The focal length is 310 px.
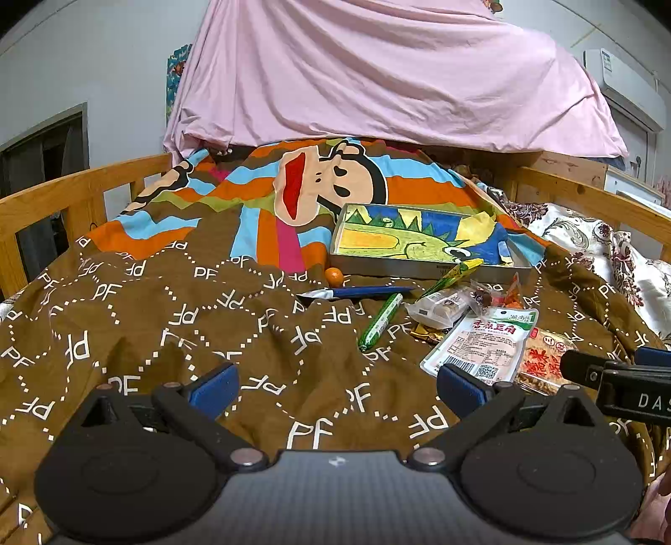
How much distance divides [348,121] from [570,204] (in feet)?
2.187

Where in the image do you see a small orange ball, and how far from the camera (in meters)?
[334, 276], 0.460 meters

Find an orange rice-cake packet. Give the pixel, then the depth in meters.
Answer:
[543, 362], 0.266 meters

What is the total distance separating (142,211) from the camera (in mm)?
472

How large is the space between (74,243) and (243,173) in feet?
1.528

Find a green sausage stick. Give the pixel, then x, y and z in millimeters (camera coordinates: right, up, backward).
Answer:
[379,323], at (47, -36, -348)

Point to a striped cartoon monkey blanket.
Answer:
[318,188]

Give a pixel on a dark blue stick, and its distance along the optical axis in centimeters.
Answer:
(365, 291), 41.3 centimeters

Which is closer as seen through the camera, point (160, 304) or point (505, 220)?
point (160, 304)

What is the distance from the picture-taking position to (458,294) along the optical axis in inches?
14.38

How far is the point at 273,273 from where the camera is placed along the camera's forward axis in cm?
41.4

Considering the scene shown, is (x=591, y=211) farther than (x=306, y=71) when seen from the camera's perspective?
No

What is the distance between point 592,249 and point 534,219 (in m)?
0.184

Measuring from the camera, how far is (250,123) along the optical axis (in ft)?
2.835

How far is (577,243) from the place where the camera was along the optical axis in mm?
503

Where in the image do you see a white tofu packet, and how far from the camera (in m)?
(482,342), 0.313 m

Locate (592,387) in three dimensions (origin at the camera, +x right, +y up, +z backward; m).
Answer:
(0.145, -0.055, -0.126)

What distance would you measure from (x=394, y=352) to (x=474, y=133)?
30.96 inches

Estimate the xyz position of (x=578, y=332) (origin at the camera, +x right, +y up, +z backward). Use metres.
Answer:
(0.324, -0.056, -0.326)

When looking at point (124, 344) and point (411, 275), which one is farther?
point (411, 275)

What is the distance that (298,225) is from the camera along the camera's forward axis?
60.3cm

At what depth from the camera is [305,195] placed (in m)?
0.657

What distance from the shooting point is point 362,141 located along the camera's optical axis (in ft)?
2.686
